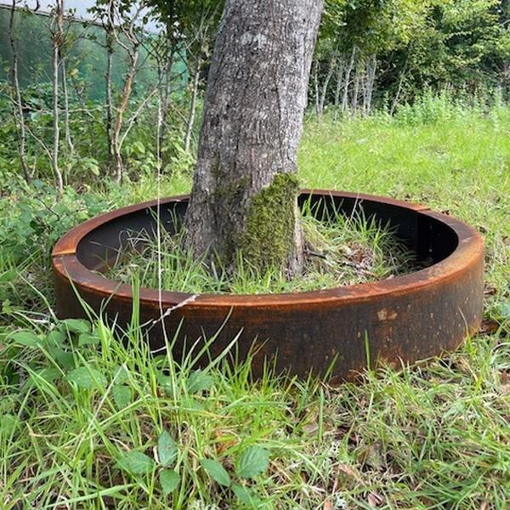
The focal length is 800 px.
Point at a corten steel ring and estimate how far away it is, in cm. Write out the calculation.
Location: (294, 316)
Edge pixels: (56, 286), (481, 303)
Size in the image = sqrt((481 - 56)^2 + (303 - 286)^2) = 425 px
Physical size: about 148.0 cm
Depth = focal length * physical size / size in the image = 800 * 148.0 / 425 = 278.6 cm
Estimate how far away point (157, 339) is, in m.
2.698
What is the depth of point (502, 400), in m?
2.750
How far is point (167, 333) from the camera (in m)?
2.685
